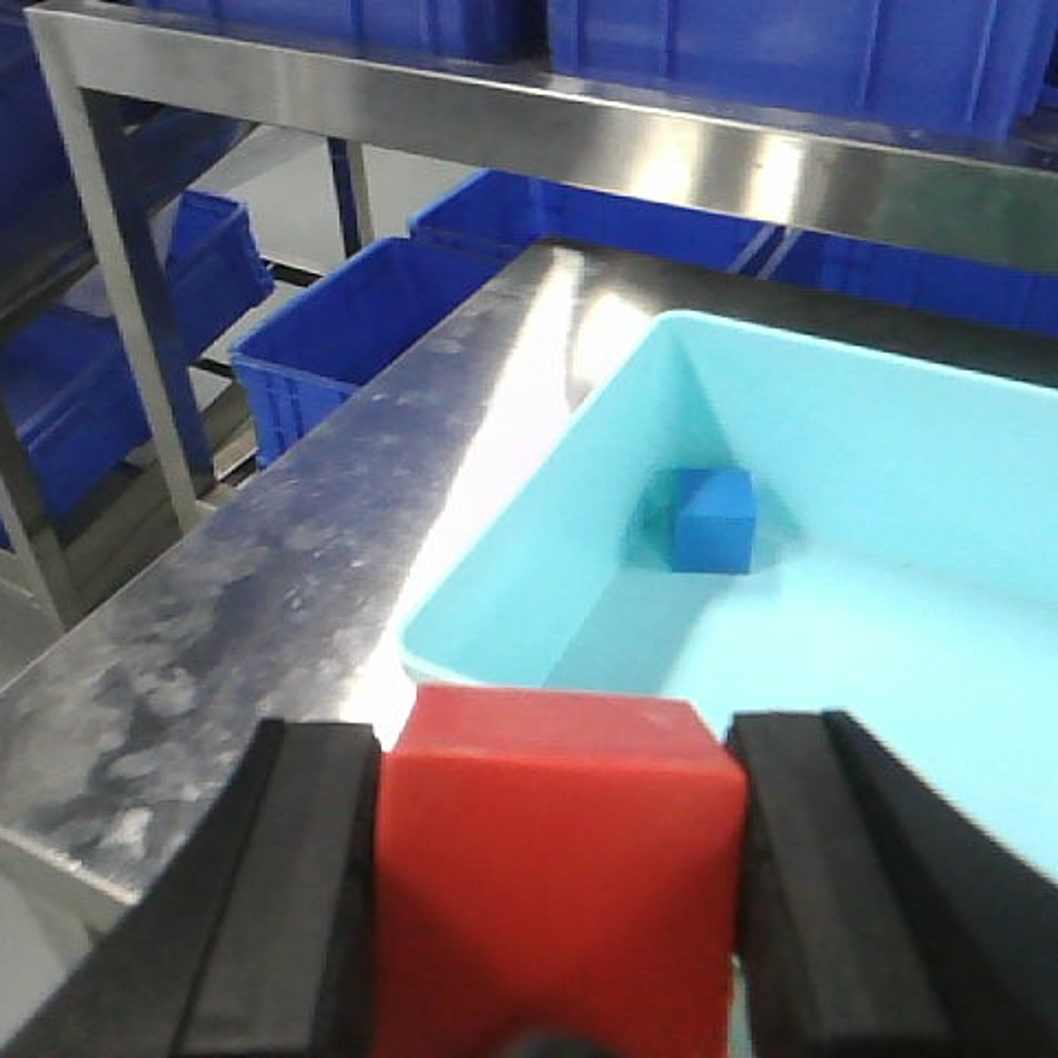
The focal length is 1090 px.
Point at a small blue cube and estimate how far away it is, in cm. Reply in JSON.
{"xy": [717, 512], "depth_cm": 47.0}
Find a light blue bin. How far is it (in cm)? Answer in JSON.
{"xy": [1006, 567], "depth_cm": 47.1}
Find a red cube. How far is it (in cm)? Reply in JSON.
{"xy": [560, 827], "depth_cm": 9.7}
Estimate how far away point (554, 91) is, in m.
0.711
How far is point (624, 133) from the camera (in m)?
0.696
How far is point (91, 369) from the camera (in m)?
1.434
